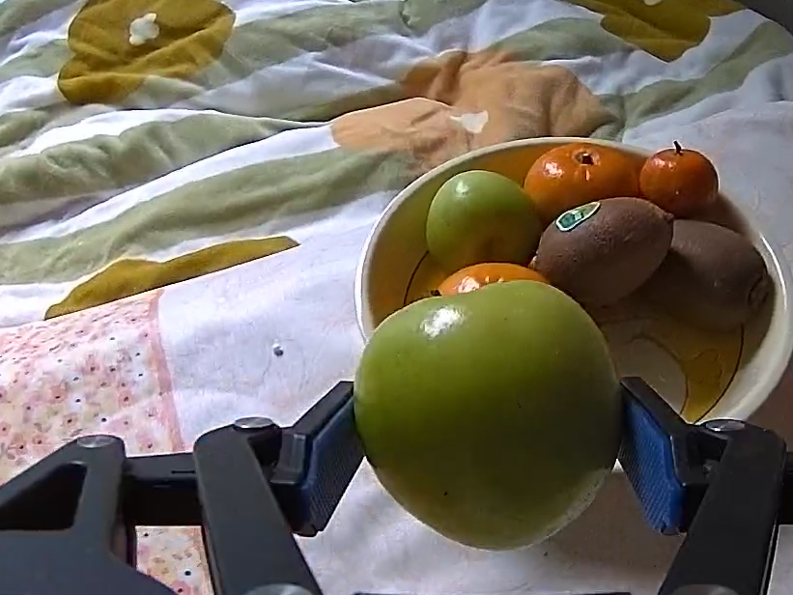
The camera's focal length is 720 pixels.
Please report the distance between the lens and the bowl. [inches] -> 12.4
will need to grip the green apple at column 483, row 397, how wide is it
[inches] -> 1.8
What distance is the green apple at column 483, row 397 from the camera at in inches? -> 4.6
